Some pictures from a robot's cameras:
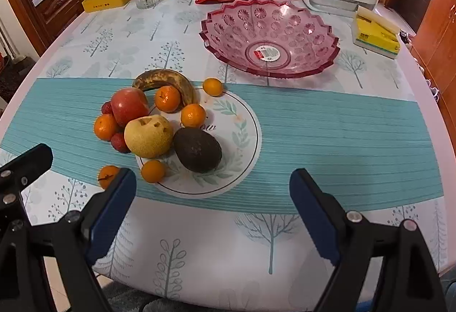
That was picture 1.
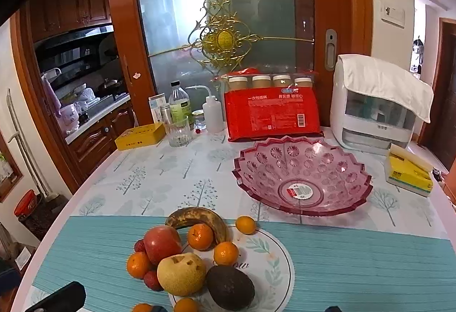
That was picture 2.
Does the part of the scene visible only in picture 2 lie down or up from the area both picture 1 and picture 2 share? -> up
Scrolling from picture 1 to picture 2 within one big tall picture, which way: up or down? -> up
